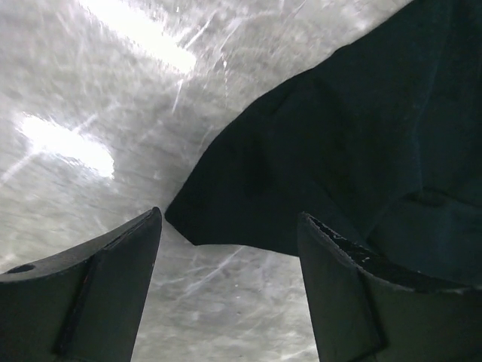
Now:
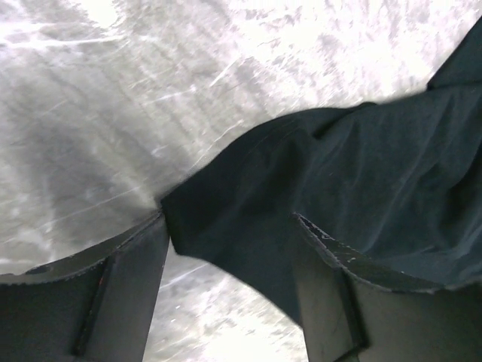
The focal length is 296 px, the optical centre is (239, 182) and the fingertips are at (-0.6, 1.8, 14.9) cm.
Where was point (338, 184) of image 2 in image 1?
[342, 137]
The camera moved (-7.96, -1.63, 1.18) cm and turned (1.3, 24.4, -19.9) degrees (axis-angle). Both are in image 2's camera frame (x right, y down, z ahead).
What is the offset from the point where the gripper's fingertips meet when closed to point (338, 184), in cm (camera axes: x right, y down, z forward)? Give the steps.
Same point in image 1: (342, 137)
Lens distortion: small
With the camera's turn undone = (342, 137) rotated by (-1.3, -24.4, 19.9) degrees = (222, 161)
Parallax in x = 222 - 338 = -116 px
Pixels from centre = 222 - 239 = -17 px
Depth = (focal length × move right - pixels from centre × move ahead) / parallax = (296 × (-7.96) - (-17) × 1.18) / (-116) = (-2356.16 - (-20.06)) / (-116) = -2336.1 / (-116) = 20.1 cm
Right of the camera = (x - centre x) × depth / focal length = (338 - 239) × 20.1 / 296 = 6.7 cm
Down from the camera = (y - centre y) × depth / focal length = (184 - 182) × 20.1 / 296 = 0.1 cm
Offset = (right, down, depth) - fingertips = (6.7, 0.1, 20.1) - (-0.6, 1.8, 14.9) = (7.3, -1.7, 5.2) cm
Between the fingers? no
